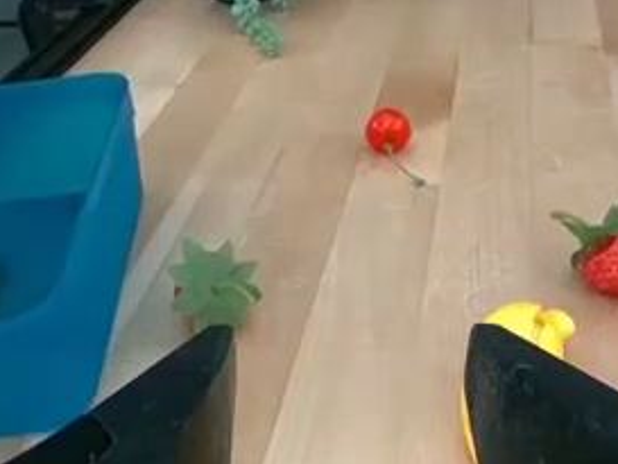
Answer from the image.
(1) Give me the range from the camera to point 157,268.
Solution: 35 centimeters
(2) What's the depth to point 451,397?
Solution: 27 centimeters
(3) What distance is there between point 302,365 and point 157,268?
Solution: 10 centimeters
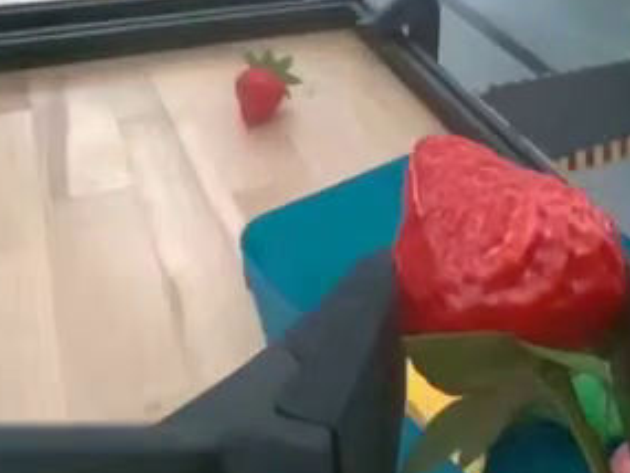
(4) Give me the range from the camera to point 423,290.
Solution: 9 centimeters
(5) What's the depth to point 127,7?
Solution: 57 centimeters
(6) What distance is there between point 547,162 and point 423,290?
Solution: 35 centimeters
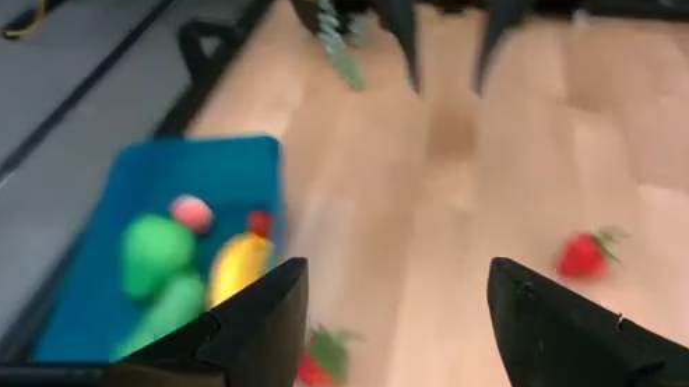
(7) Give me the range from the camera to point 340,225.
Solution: 38 centimeters
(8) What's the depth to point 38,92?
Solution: 197 centimeters
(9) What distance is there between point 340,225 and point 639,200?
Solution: 26 centimeters
